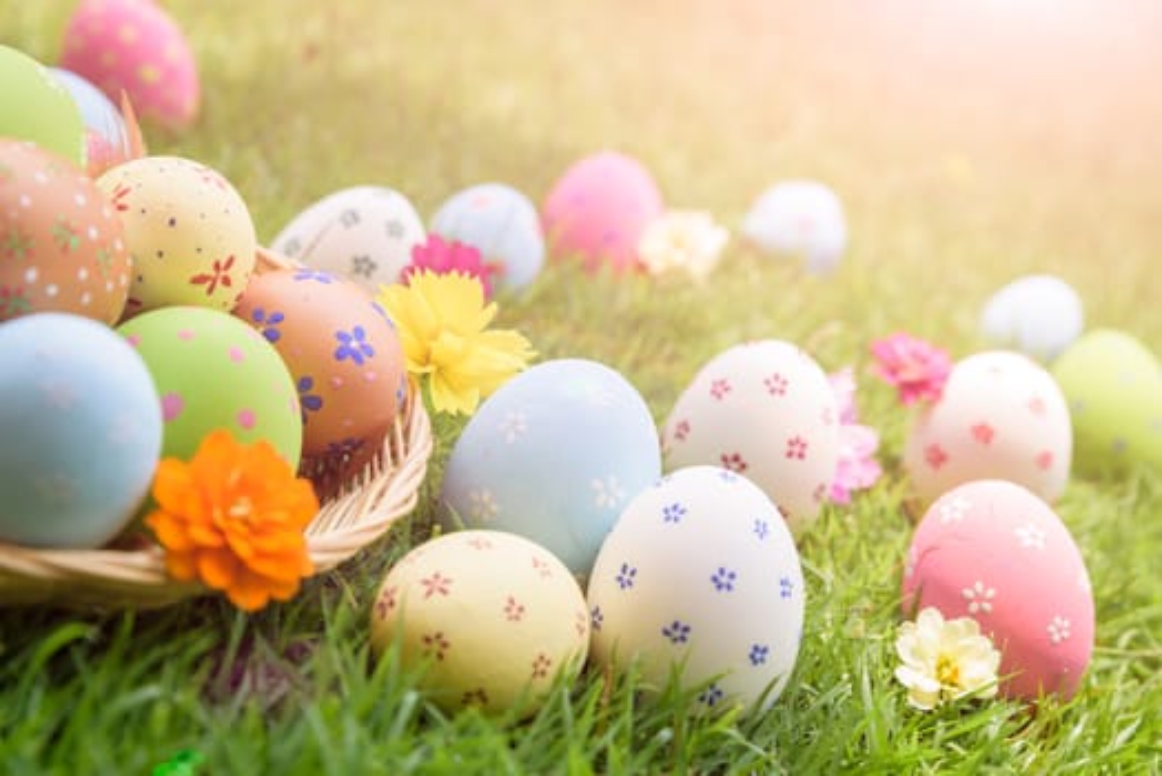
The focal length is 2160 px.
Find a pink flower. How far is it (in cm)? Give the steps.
Location: (852, 442)
Opposite edges: (848, 366), (850, 502)
Apparent span = √((850 − 848)² + (502 − 366)²) = 136 px
Real span ≈ 3.8 cm
Depth = focal length × real span / apparent span = 2160 × 3.8 / 136 = 60.4 cm
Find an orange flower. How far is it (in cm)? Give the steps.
Location: (233, 519)
Opposite edges: (178, 460), (296, 590)
Apparent span = √((296 − 178)² + (590 − 460)²) = 176 px
Real span ≈ 3.5 cm
Depth = focal length × real span / apparent span = 2160 × 3.5 / 176 = 43.0 cm
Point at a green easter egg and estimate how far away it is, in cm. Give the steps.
Location: (216, 380)
Opposite edges: (134, 318), (300, 444)
Apparent span = √((300 − 134)² + (444 − 318)²) = 208 px
Real span ≈ 4.4 cm
Depth = focal length × real span / apparent span = 2160 × 4.4 / 208 = 45.7 cm
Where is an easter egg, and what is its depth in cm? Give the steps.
Location: (701, 588)
Opposite edges: (664, 477), (739, 703)
Apparent span = √((739 − 664)² + (703 − 477)²) = 238 px
Real span ≈ 5.2 cm
Depth = focal length × real span / apparent span = 2160 × 5.2 / 238 = 47.2 cm
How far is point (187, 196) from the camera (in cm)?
48.6
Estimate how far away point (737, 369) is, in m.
0.56
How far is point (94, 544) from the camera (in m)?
0.43
